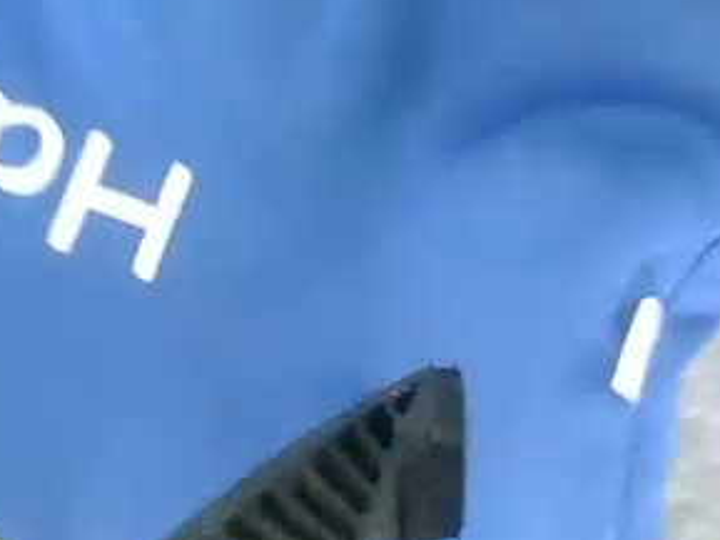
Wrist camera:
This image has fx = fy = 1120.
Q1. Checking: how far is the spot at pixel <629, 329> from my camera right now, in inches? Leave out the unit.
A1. 7.4

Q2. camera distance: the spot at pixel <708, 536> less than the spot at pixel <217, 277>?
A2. no

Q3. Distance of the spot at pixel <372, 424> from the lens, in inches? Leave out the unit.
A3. 4.9

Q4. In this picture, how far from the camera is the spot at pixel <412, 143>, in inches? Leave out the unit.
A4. 7.6

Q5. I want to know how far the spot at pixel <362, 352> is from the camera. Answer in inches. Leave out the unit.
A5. 7.5

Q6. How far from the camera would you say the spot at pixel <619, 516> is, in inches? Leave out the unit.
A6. 7.3

